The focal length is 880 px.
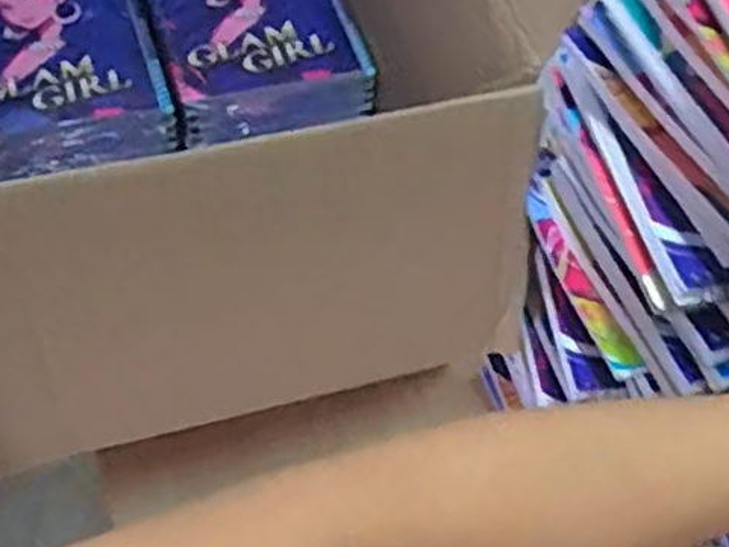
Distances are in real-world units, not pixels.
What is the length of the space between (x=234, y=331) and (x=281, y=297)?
33 mm

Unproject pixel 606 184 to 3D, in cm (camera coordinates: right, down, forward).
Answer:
(11.4, -4.1, 42.9)

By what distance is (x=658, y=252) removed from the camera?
1.259 ft

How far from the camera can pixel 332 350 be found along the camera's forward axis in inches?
20.38

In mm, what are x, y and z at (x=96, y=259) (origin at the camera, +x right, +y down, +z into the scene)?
(-136, -6, 449)

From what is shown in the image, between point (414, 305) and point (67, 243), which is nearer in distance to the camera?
point (67, 243)

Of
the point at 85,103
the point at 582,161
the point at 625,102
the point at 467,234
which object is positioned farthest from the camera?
the point at 85,103

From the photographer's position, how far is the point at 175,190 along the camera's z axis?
1.421ft

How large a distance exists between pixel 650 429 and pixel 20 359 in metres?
0.334

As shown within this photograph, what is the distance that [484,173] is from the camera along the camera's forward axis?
0.489 meters

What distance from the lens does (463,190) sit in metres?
0.491

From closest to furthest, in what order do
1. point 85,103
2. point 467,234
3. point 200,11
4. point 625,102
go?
point 625,102, point 467,234, point 85,103, point 200,11

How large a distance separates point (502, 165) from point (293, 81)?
283 millimetres

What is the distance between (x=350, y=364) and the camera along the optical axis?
1.719 feet

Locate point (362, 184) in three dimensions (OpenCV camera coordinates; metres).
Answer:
(-0.001, -0.045, 0.470)

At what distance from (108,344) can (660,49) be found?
12.20 inches

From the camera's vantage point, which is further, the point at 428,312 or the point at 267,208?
the point at 428,312

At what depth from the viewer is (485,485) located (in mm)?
271

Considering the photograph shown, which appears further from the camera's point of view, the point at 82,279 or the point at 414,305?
the point at 414,305

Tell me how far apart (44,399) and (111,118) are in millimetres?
299

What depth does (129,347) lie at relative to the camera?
0.486 m

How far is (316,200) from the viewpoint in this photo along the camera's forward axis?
467 mm

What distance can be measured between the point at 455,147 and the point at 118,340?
20.9 cm
